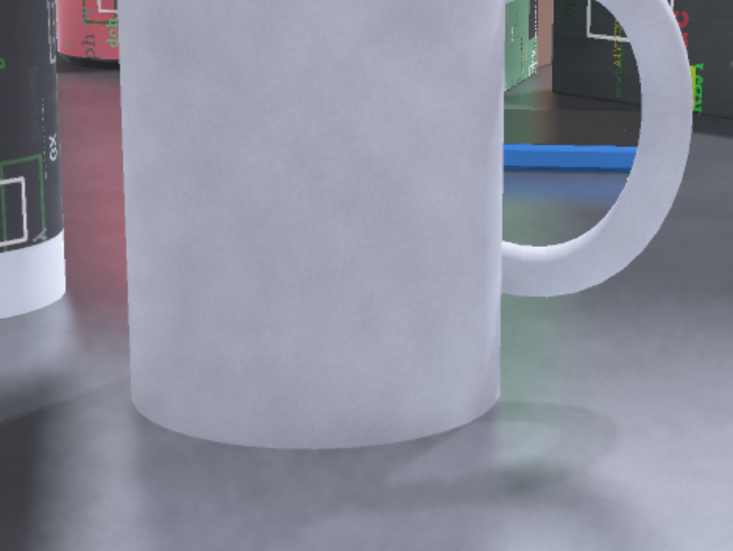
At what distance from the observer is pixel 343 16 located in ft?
1.046

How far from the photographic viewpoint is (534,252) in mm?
364

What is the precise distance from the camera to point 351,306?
1.087 feet

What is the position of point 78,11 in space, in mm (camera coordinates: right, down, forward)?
(-124, -114, 819)

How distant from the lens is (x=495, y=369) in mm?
360

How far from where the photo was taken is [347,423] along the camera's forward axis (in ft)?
1.104

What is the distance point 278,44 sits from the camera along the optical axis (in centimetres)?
32.0

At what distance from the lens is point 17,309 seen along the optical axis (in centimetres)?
42.7

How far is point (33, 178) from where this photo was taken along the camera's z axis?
0.425 metres

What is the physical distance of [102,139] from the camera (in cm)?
65.0

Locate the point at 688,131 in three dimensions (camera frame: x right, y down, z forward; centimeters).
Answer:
(6.2, -2.8, 35.8)
